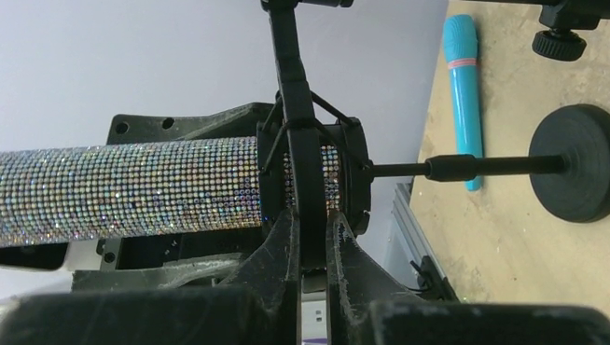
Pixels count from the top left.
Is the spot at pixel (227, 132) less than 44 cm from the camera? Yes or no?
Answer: yes
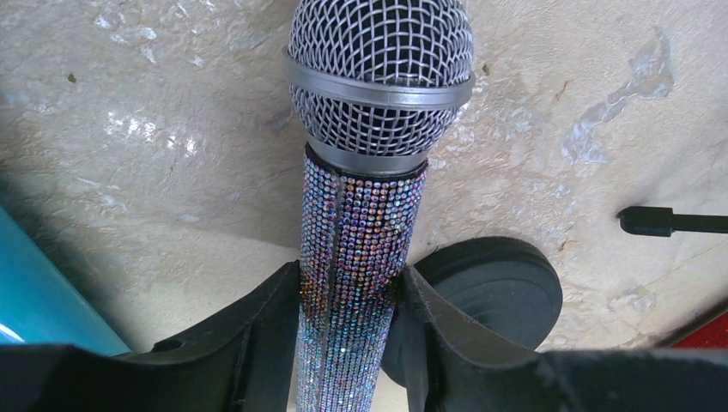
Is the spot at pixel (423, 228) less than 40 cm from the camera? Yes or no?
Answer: yes
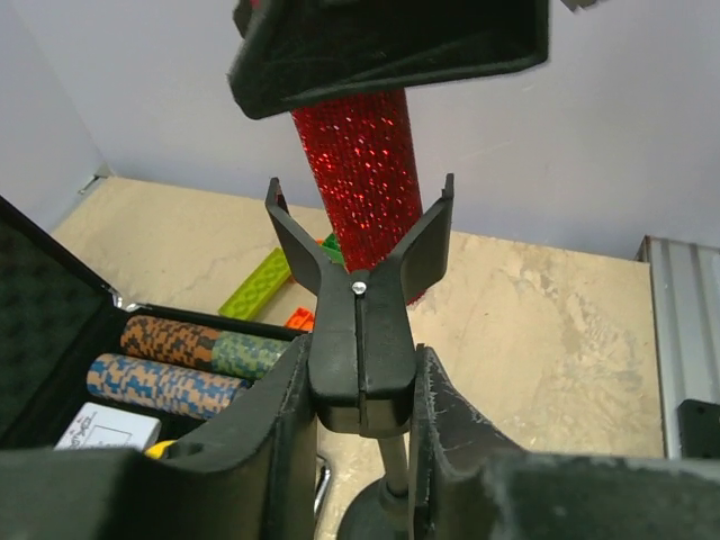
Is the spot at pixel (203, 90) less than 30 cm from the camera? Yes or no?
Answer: no
